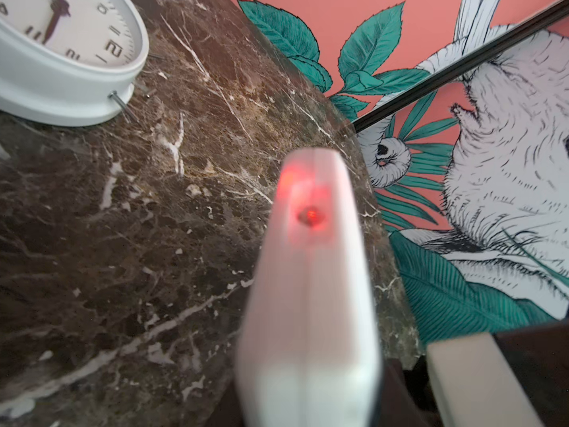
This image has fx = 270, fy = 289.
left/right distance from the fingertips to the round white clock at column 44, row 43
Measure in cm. That's 15.3 cm to the left.
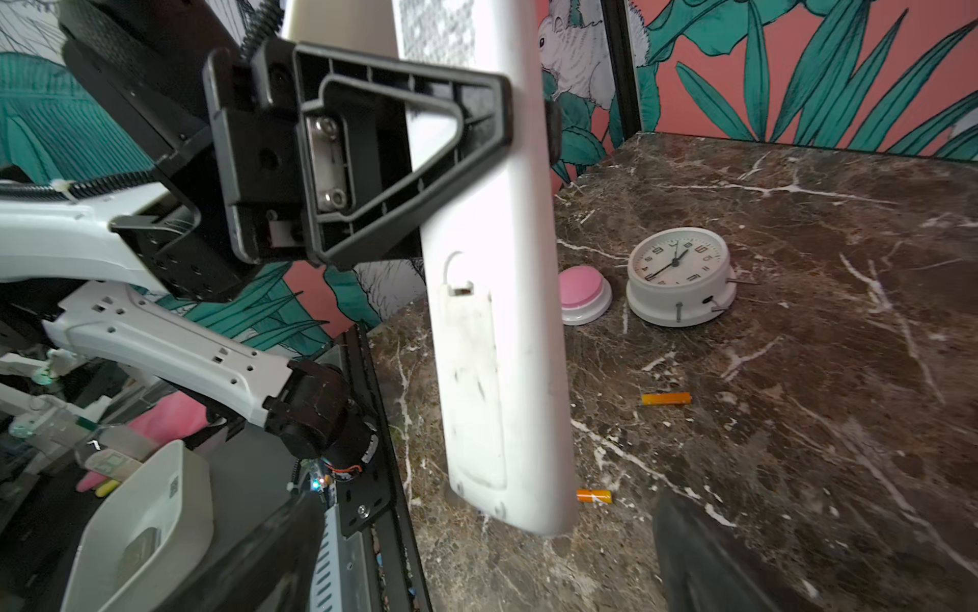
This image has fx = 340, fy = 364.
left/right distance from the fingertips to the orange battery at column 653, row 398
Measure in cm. That's 17.4 cm to the right.
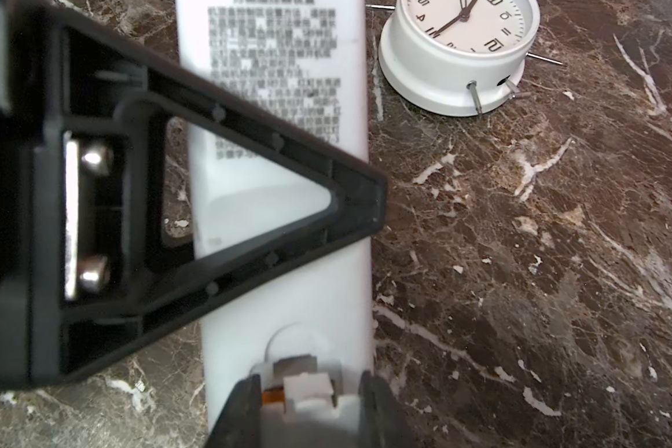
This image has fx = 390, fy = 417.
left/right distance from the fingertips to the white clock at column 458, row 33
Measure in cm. That's 11.6 cm to the right.
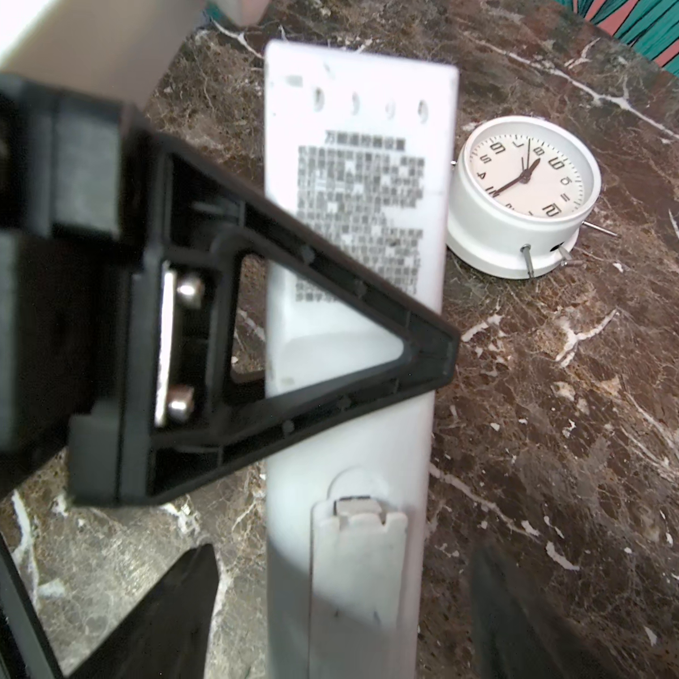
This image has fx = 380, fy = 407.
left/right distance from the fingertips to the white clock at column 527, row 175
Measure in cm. That's 14.3 cm to the right.
